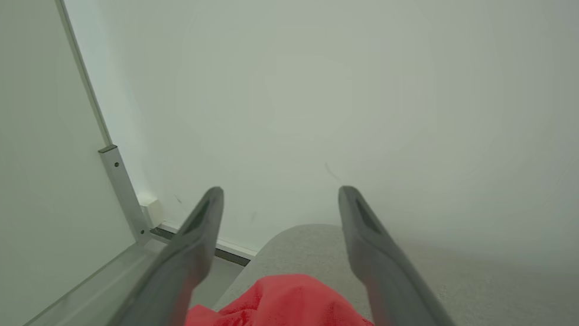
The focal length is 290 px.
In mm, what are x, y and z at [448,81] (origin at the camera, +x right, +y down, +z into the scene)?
(232, -119, 438)

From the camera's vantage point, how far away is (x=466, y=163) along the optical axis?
1.523ft

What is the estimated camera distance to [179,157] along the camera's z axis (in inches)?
30.18

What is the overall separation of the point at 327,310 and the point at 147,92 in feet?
2.357

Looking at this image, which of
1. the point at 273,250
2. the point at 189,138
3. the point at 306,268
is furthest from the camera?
the point at 189,138

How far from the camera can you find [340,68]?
1.641ft

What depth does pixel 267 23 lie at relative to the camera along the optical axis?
0.529 meters

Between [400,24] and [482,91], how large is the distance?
15.2 cm

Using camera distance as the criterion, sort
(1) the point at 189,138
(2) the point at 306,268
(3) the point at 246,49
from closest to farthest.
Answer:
(2) the point at 306,268 < (3) the point at 246,49 < (1) the point at 189,138

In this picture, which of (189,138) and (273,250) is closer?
(273,250)

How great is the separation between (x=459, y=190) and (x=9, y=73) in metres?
0.849

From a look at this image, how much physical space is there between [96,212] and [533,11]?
0.931m

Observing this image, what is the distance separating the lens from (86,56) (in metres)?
0.653

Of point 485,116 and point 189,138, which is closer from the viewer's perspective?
point 485,116

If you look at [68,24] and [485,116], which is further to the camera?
[68,24]

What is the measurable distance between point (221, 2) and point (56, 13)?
1.166ft

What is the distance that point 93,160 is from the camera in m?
0.686

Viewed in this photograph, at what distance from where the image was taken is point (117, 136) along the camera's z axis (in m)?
0.750

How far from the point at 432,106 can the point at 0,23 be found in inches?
30.41

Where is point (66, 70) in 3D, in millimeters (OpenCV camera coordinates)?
(-487, -203, 611)

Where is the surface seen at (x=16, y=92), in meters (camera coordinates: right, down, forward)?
(-0.536, -0.141, 0.535)

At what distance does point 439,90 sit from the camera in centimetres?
44.6

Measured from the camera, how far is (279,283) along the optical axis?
203mm
